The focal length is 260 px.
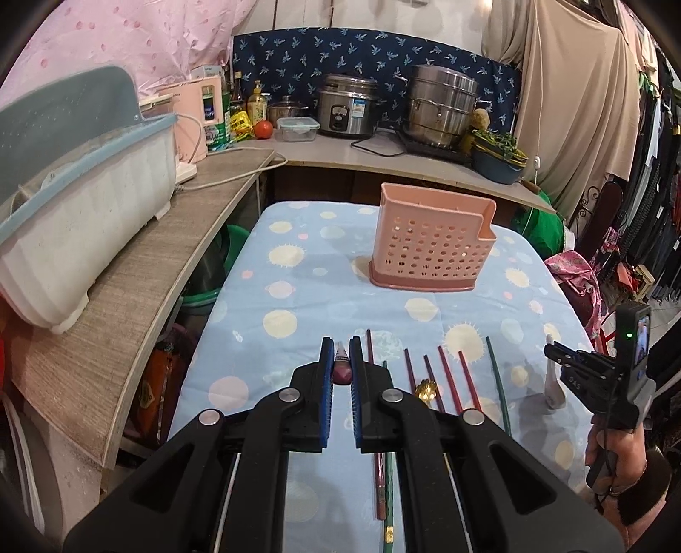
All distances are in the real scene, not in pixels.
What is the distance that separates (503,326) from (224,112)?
0.936m

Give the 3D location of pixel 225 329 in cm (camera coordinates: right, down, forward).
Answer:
(-15.5, 7.2, 32.1)

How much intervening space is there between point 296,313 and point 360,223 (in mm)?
266

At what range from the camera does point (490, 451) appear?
48 mm

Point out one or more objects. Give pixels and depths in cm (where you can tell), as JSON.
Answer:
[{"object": "dark red chopstick", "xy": [341, 368]}, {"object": "pink perforated utensil basket", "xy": [430, 243], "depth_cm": 34.8}, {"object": "white dish rack", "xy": [72, 213]}, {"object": "rice cooker", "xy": [347, 111], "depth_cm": 84.9}, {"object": "wooden counter", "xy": [141, 272], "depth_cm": 28.9}]

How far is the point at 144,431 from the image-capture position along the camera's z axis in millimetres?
300

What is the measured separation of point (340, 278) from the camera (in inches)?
16.24

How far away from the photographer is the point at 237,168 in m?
0.571

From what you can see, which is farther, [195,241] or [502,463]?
[195,241]

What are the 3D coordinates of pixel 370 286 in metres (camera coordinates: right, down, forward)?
(0.045, 0.016, 0.406)

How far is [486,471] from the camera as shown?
4.0 centimetres

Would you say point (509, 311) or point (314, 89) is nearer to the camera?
point (509, 311)

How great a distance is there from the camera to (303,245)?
0.469 metres

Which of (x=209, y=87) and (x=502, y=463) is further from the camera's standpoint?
(x=209, y=87)

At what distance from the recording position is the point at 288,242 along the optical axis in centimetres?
47.3

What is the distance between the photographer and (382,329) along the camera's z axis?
34.7cm

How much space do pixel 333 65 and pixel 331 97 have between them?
12.73 inches

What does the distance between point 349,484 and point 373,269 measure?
30.2 centimetres
